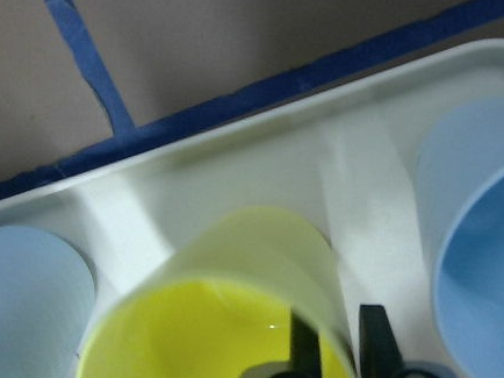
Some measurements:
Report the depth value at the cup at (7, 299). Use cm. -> 17.1 cm.
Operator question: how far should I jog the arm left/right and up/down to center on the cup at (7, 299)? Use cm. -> 10.4 cm to the left, 0.7 cm up.
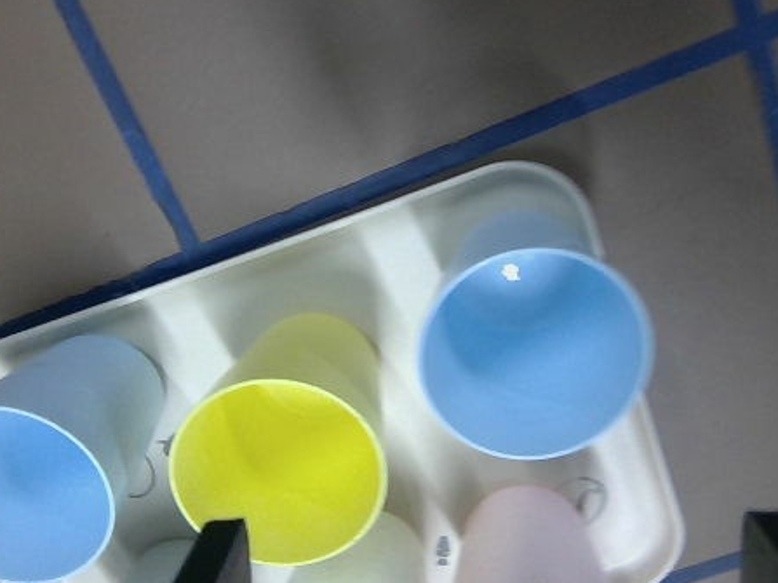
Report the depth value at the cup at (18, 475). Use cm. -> 29.6 cm.
